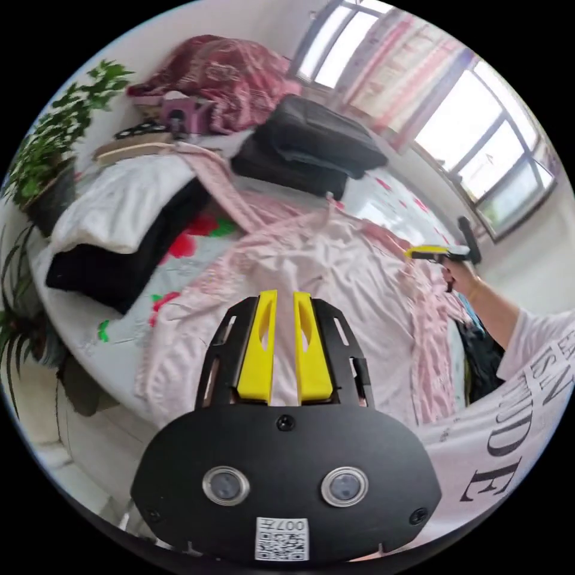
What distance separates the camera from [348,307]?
415 mm

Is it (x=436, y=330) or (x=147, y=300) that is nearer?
(x=147, y=300)

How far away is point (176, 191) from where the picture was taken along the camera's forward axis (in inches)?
10.22

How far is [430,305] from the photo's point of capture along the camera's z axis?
55.6cm

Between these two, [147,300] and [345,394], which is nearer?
[345,394]

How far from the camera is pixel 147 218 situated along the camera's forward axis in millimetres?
197

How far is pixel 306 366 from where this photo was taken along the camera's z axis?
7.3cm

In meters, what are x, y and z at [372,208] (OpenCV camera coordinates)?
(0.421, -0.434, 0.745)

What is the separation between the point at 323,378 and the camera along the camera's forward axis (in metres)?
0.067

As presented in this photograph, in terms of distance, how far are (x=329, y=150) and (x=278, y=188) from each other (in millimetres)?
228

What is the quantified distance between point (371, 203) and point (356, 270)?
0.558 m

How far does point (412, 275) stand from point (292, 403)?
61.5 centimetres

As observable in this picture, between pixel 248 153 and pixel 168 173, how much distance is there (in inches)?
14.36

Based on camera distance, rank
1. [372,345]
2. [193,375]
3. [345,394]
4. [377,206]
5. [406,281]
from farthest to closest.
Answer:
[377,206]
[406,281]
[372,345]
[193,375]
[345,394]

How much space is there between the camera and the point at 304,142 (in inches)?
16.68

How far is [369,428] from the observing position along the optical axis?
43 mm

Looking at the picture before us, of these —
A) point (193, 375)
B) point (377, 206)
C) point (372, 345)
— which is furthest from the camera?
point (377, 206)

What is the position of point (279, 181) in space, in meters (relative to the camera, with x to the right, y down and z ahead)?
(-0.041, -0.413, 0.543)

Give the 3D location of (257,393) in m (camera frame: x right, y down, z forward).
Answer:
(-0.013, 0.040, 0.060)

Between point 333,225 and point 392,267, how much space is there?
269mm

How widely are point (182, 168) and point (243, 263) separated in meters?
0.268

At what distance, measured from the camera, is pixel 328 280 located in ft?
1.408
